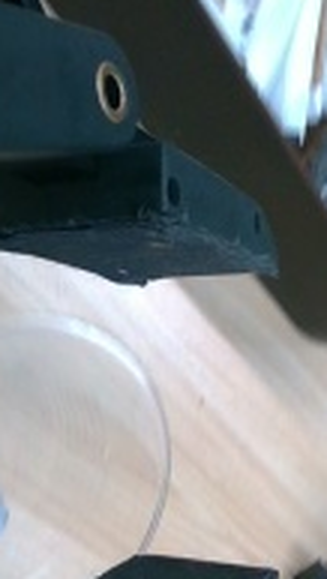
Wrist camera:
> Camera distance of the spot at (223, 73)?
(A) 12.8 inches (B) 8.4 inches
(B) 8.4 inches
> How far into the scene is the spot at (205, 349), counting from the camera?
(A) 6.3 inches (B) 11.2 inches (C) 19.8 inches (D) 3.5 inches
(B) 11.2 inches
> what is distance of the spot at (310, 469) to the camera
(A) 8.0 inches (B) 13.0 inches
(B) 13.0 inches
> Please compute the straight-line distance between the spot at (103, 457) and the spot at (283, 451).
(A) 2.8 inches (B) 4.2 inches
(B) 4.2 inches
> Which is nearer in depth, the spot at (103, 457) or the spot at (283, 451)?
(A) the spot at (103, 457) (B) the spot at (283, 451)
(A) the spot at (103, 457)
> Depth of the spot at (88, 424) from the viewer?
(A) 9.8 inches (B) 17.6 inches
(A) 9.8 inches
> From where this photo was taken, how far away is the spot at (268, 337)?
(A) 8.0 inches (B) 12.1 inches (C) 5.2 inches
(B) 12.1 inches
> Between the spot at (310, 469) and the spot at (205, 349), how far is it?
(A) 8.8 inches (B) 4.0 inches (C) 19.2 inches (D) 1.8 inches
(B) 4.0 inches
